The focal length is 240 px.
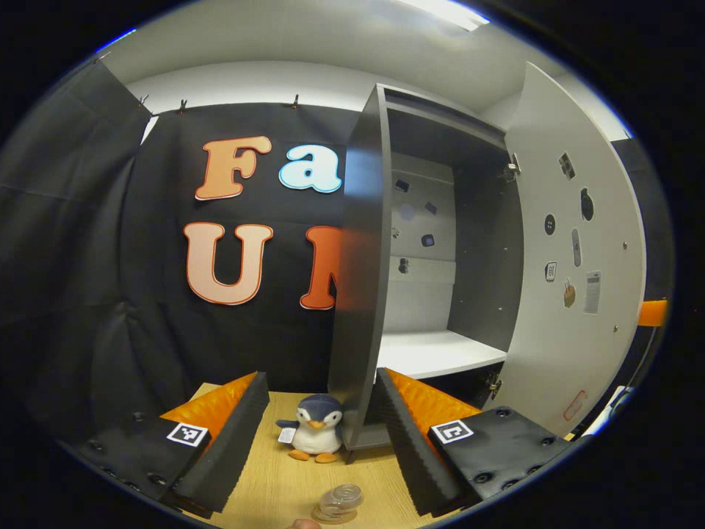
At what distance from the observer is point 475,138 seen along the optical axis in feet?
1.47

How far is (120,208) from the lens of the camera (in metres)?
0.54

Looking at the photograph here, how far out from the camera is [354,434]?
33.4 cm

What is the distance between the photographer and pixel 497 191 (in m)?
0.52

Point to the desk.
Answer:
(283, 480)

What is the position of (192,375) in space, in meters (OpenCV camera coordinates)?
(-0.600, 0.500, 0.657)

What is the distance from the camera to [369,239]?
397 mm

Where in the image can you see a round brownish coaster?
[330, 516]

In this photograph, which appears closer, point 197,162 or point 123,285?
point 123,285

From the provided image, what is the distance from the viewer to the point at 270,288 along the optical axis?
71.0 cm

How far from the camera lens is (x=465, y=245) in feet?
2.17

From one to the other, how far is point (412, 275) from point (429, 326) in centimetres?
19.2

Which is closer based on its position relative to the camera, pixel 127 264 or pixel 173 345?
pixel 127 264

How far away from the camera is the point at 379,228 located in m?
0.35

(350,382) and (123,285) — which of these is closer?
(350,382)

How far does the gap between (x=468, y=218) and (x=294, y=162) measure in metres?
0.64

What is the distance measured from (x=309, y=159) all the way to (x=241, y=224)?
14.48 inches

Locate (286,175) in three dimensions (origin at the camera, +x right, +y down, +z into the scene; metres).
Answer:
(-0.228, -0.365, 0.759)

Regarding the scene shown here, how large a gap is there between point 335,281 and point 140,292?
723mm
